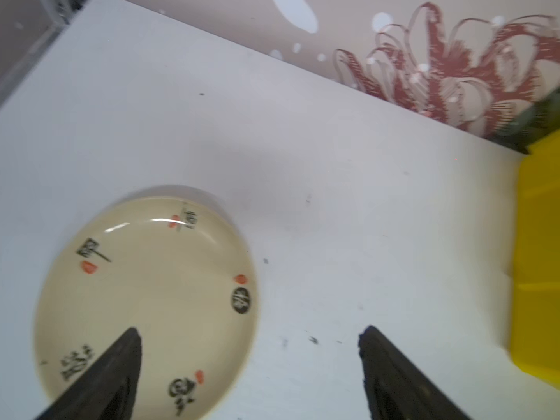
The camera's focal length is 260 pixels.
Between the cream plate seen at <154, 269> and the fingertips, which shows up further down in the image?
The fingertips are further down in the image.

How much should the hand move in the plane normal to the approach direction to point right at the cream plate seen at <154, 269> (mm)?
Go 76 mm to the left and 58 mm down.

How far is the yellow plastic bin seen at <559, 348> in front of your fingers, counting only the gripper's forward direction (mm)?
I'd say 62 mm.

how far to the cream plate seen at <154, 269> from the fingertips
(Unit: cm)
Distance is 13.6 cm.

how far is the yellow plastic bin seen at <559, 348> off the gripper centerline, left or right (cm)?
About 23.1 cm to the right.

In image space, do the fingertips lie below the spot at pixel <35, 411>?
No.

